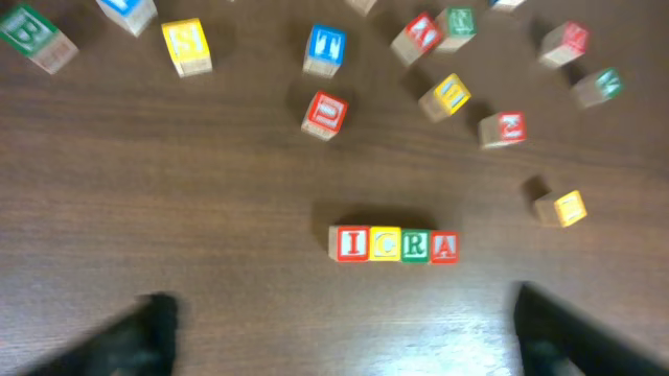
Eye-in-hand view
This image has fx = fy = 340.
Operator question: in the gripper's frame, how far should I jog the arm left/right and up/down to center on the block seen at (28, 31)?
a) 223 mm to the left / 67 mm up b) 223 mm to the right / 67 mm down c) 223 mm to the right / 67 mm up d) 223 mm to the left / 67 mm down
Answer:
a) 223 mm to the left / 67 mm up
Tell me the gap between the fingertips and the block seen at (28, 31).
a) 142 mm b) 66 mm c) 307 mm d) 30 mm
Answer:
c) 307 mm
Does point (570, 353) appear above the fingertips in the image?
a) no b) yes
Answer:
a) no
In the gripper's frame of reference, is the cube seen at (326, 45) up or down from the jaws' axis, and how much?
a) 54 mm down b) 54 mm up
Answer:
b) 54 mm up
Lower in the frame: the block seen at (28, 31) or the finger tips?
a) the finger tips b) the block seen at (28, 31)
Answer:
a) the finger tips
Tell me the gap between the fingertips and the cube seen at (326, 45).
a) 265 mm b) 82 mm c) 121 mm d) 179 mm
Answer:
a) 265 mm
